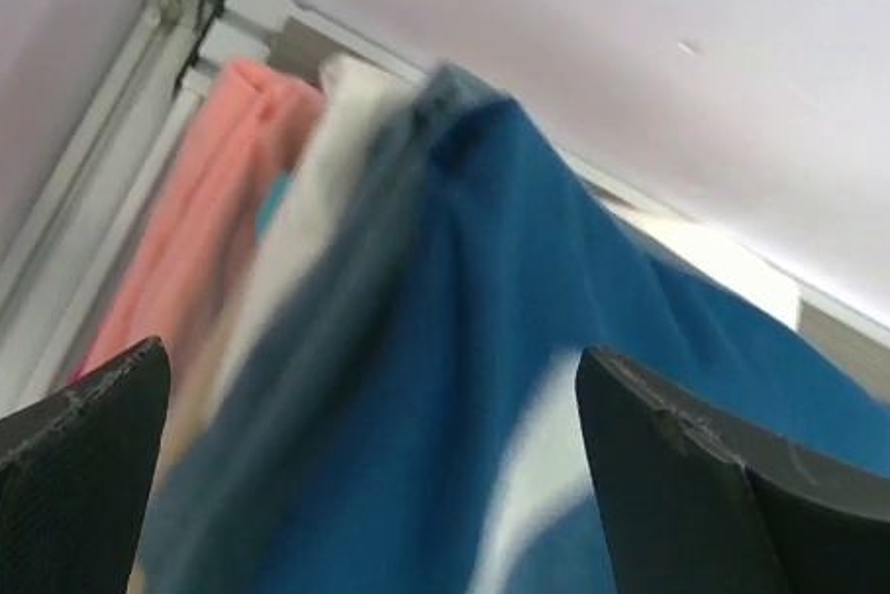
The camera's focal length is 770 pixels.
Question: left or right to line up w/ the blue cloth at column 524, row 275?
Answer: Right

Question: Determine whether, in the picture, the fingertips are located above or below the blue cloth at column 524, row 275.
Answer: Below

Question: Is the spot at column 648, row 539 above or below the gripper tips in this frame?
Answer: Below

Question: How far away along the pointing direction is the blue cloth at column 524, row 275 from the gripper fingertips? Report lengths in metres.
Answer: 0.048 m

